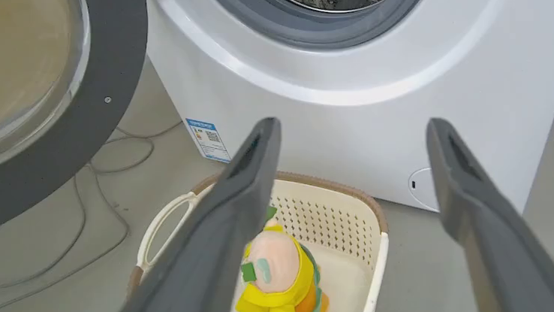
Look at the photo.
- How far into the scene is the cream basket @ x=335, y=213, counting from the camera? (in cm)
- 55.4 cm.
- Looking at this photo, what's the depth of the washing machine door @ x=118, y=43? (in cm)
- 49.4 cm.
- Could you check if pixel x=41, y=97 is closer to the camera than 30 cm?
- No.
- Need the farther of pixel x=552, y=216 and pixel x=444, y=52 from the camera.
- Pixel x=552, y=216.
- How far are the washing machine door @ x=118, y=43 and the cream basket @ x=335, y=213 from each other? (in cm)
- 37.1 cm.
